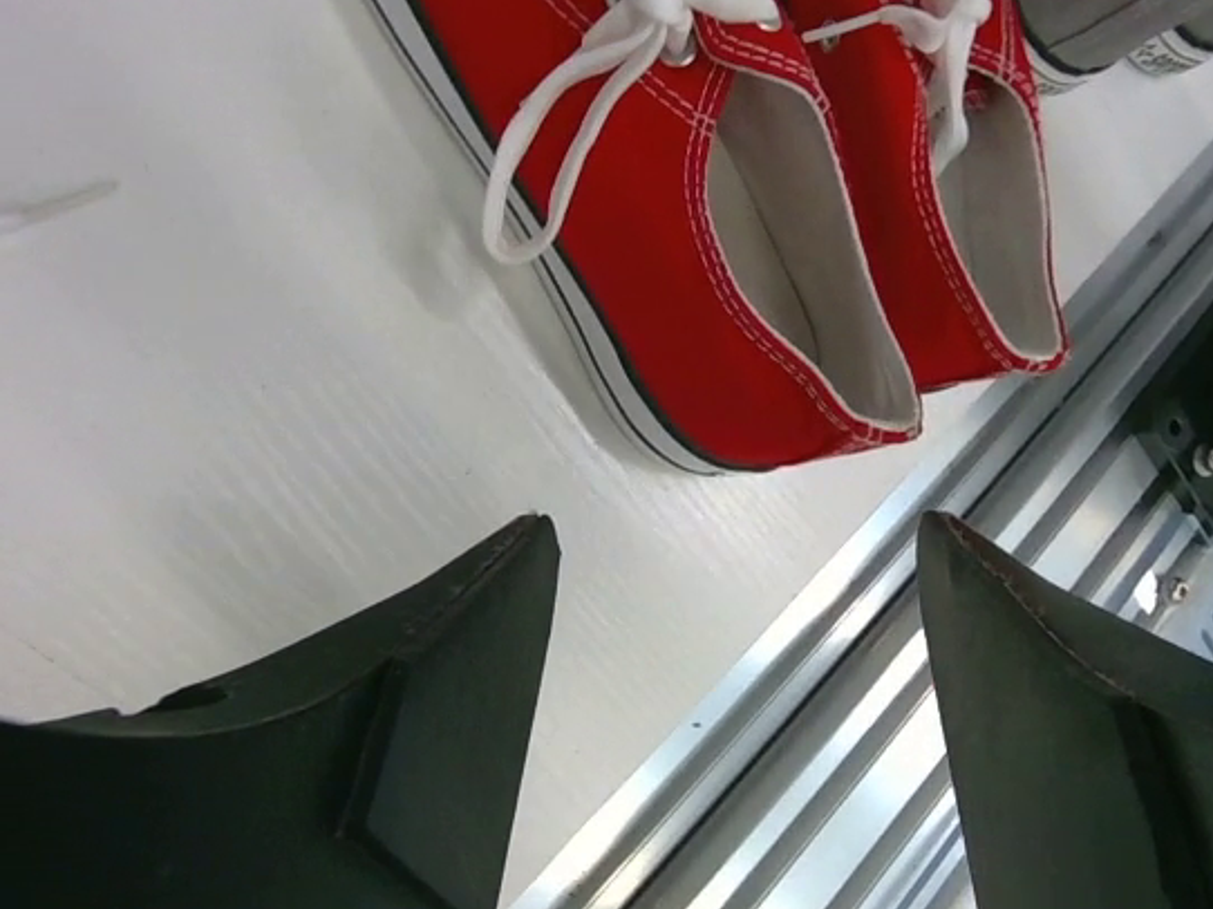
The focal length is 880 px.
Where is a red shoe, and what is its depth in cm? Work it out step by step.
Position in the image: (594, 32)
Opposite edges: (486, 199), (827, 103)
Size in the image = √((827 - 486)² + (199 - 103)²) = 354 px
Actual size ≈ 8.0 cm
Distance from the camera = focal length × actual size / size in the image = 880 × 8.0 / 354 = 19.9 cm
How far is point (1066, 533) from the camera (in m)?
0.324
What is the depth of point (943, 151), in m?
0.250
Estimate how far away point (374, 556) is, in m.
0.221
